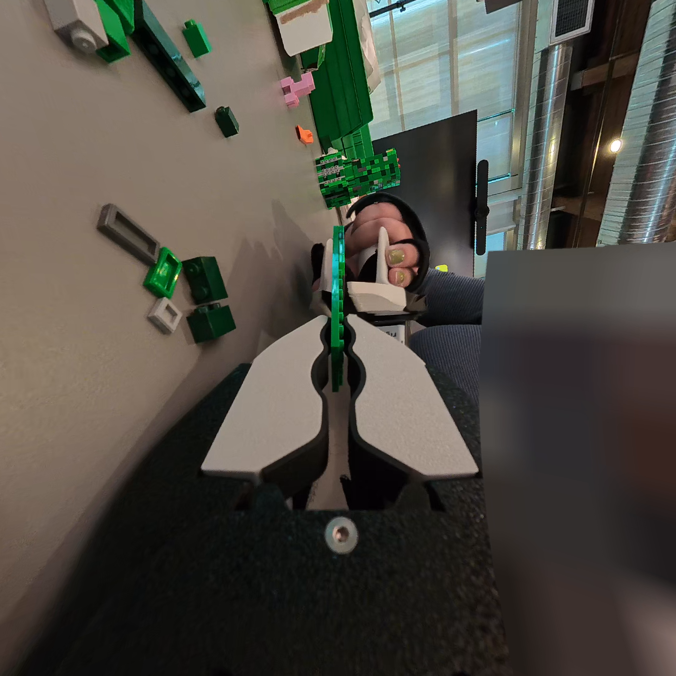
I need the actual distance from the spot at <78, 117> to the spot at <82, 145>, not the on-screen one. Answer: ~0.8 cm.
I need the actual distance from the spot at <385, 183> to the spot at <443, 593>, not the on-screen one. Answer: ~58.4 cm.
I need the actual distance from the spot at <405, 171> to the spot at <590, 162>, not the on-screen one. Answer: ~208.6 cm.
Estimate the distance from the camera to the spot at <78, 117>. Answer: ~7.2 cm.
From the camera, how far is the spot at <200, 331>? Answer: ~9.8 cm.
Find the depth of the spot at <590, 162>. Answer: ~303.6 cm.
